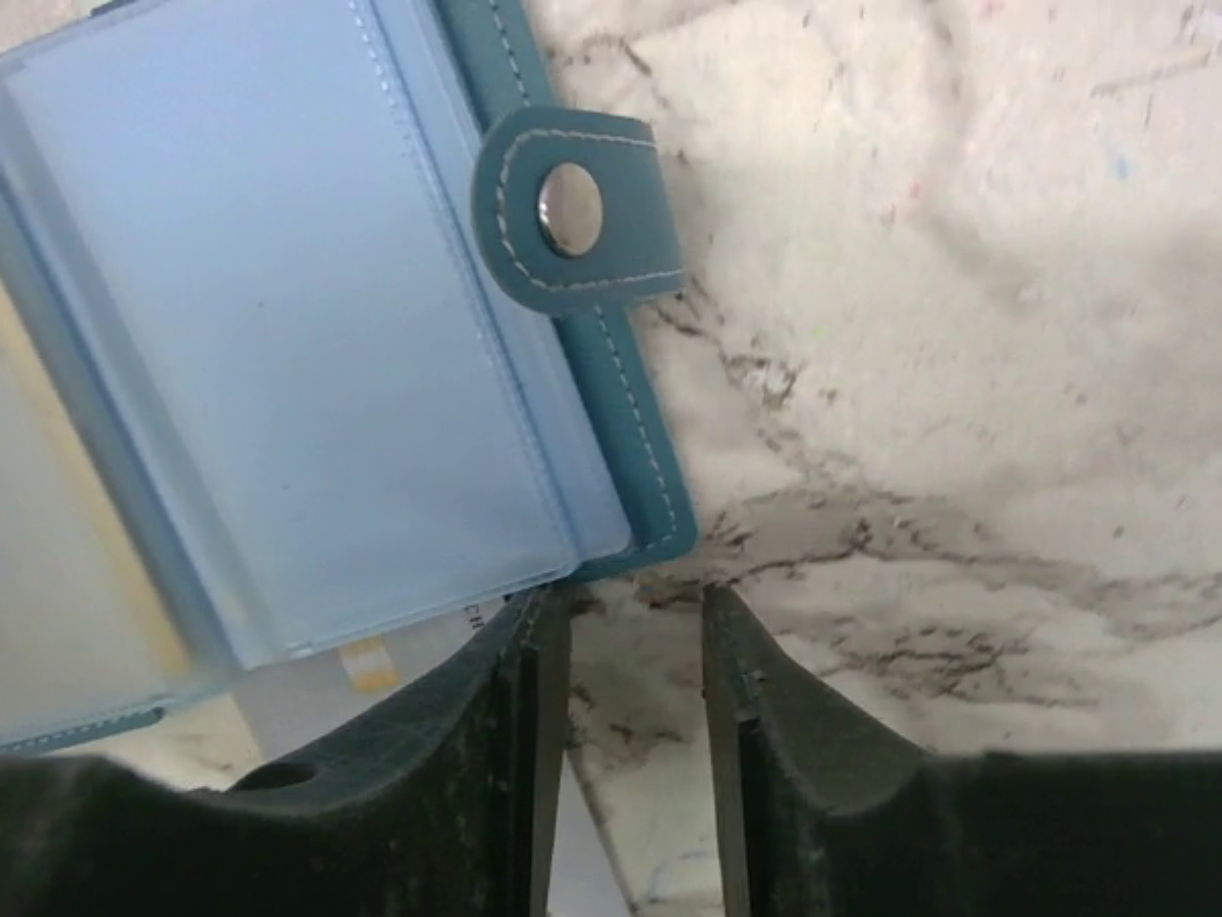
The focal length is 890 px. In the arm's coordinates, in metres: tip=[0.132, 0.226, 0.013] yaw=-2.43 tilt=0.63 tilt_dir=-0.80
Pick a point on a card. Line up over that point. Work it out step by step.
Card: at (304, 702)
Where the gripper would land: (633, 598)
Gap right in the picture ≈ -0.059 m
Gap up in the picture ≈ -0.019 m
Picture right, in the arm's axes = (cos(yaw), sin(yaw)) = (cos(-2.43), sin(-2.43)) = (-0.757, -0.653)
Picture up, in the arm's axes = (-sin(yaw), cos(yaw)) = (0.653, -0.757)
Move = gap right * picture right + gap up * picture up = -0.059 * (-0.757, -0.653) + (-0.019) * (0.653, -0.757) = (0.032, 0.053) m
Target = tip + move = (0.132, 0.226) + (0.032, 0.053) = (0.164, 0.279) m
Distance to move = sqrt(0.032^2 + 0.053^2) = 0.062 m
Lined up to begin with (within 0.02 m)? 0.062 >= 0.02, so no
